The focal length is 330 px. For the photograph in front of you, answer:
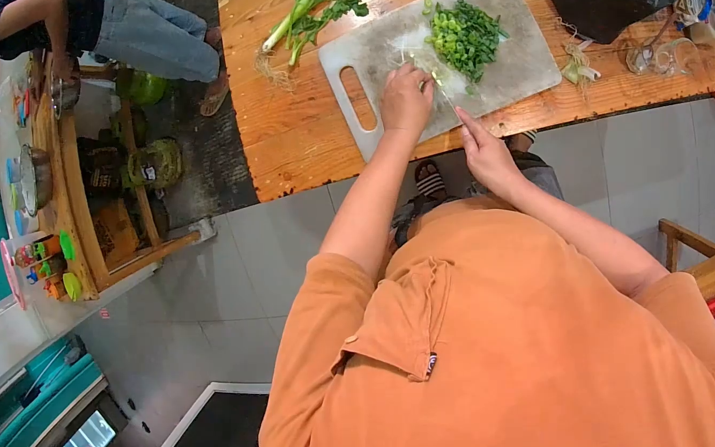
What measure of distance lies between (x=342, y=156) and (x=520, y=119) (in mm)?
340

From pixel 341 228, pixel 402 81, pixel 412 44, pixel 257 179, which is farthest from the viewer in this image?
pixel 257 179

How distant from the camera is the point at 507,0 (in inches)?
17.75

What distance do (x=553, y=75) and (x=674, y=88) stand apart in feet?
1.03

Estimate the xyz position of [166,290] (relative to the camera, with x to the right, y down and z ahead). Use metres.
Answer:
(-1.683, 0.600, 2.469)

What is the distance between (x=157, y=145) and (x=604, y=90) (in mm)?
1910

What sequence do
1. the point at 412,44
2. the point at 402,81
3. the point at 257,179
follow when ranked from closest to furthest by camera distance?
the point at 402,81 < the point at 412,44 < the point at 257,179

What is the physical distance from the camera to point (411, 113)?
45.6cm

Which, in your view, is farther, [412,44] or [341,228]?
[412,44]

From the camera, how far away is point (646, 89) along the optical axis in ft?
1.38

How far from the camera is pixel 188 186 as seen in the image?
5.532ft

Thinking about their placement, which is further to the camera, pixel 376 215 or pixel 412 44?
pixel 412 44

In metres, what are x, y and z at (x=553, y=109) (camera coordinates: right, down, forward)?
(0.350, -0.206, 0.494)

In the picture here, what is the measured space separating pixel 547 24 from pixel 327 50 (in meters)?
0.42

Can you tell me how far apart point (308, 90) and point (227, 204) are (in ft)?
4.20

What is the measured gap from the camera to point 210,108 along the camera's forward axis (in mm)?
1445

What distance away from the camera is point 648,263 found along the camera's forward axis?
274 mm

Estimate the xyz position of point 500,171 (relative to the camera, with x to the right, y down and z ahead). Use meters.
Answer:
(0.199, -0.071, 0.425)

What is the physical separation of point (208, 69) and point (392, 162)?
3.913ft

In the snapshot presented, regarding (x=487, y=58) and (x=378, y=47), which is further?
(x=378, y=47)

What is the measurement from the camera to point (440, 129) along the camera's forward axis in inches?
21.68

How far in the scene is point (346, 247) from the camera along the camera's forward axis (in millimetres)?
403

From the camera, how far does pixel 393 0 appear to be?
1.676 ft
